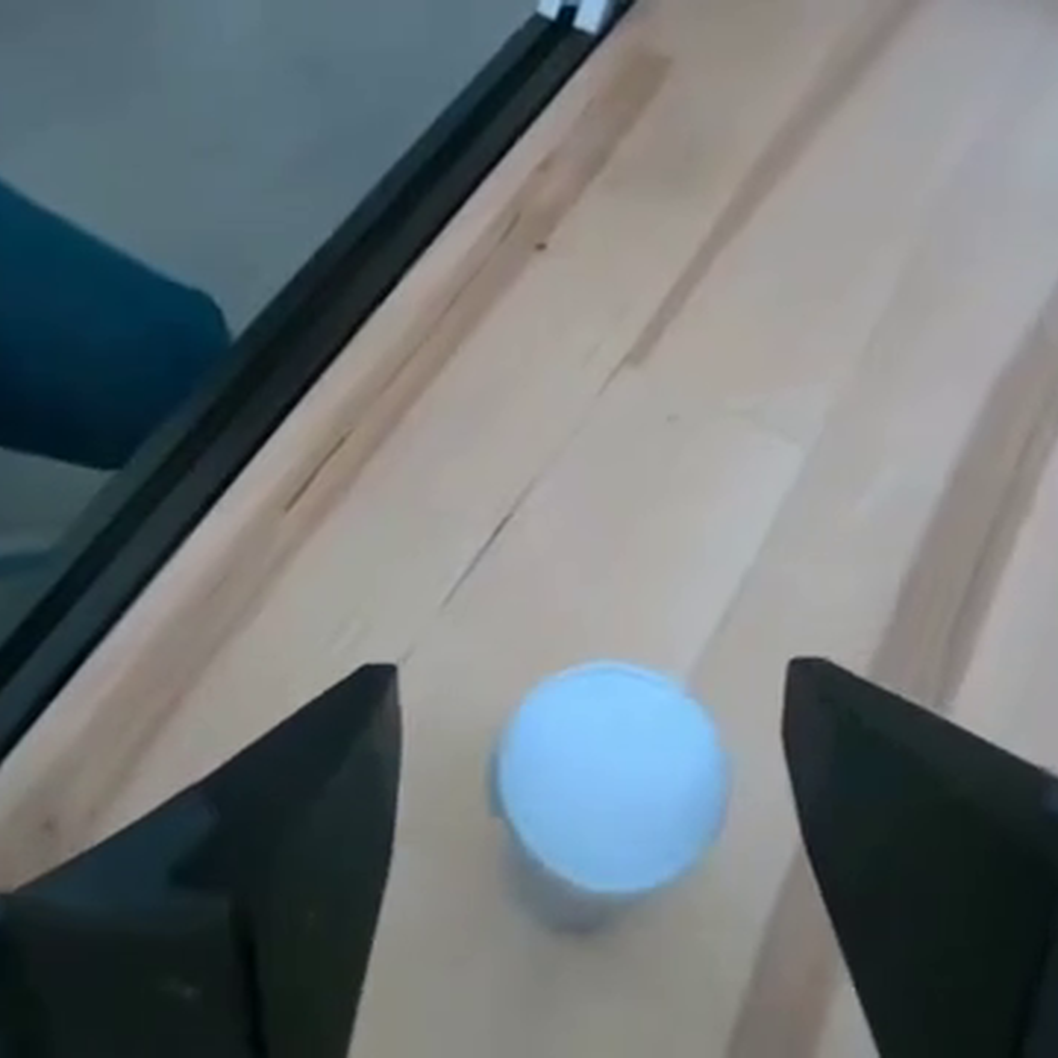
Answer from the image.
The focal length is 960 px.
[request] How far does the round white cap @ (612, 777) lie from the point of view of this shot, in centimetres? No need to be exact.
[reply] About 10 centimetres.
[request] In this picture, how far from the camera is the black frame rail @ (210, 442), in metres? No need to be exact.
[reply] About 0.20 metres.
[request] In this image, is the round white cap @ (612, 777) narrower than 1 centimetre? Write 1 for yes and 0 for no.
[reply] 0
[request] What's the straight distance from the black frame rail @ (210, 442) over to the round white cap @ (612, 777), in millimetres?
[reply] About 126 millimetres.
